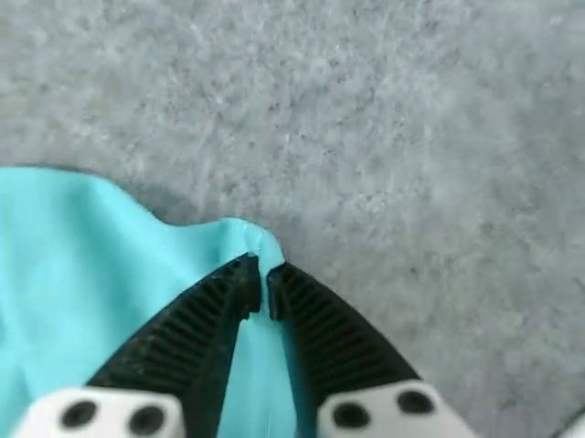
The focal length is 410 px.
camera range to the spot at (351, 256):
0.13 metres.
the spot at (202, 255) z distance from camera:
0.13 metres.
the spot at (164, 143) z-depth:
0.12 metres.
